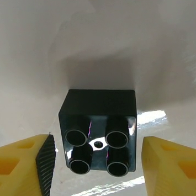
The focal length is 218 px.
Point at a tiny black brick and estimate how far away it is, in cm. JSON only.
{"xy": [99, 128], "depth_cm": 8.6}
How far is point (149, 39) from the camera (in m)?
0.089
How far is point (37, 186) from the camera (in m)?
0.072
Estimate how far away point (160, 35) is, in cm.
8.8
